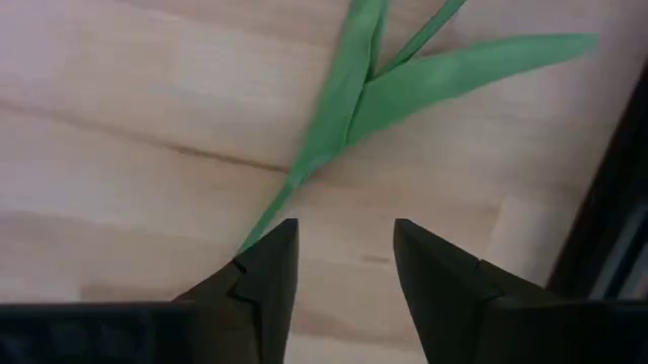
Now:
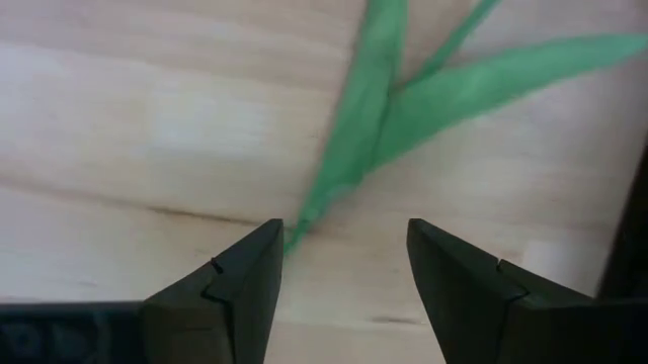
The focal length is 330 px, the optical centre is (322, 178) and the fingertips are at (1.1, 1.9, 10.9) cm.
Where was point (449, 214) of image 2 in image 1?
[434, 170]
